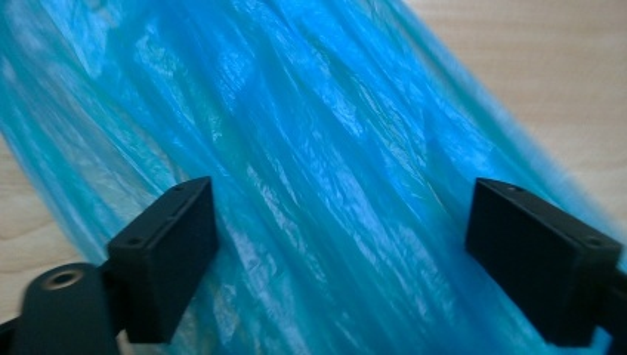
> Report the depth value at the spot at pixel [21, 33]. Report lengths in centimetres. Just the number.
12.0
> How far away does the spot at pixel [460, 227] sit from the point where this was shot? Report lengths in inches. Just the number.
4.1
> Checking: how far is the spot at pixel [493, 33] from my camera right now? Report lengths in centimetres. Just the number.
15.4
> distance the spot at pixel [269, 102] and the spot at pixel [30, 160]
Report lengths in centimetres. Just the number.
8.7
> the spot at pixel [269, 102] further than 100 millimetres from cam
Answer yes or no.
yes
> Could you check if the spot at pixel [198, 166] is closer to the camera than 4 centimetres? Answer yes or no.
no
